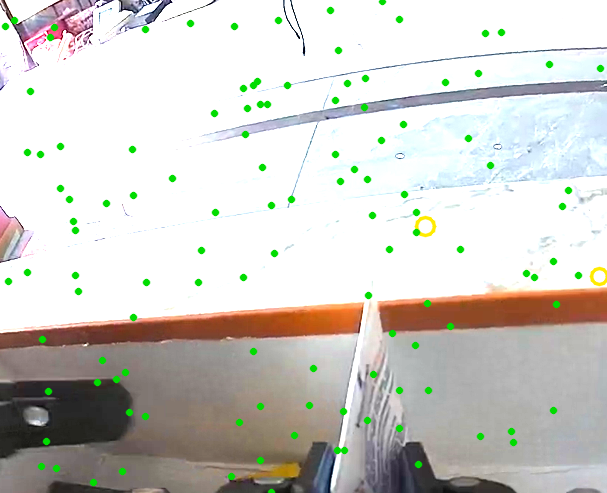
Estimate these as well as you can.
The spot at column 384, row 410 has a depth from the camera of 0.120 meters.
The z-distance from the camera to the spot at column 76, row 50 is 1.671 meters.
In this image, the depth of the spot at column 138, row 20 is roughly 1.599 meters.
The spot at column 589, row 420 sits 0.171 meters from the camera.
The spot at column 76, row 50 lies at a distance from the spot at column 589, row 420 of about 1.884 meters.
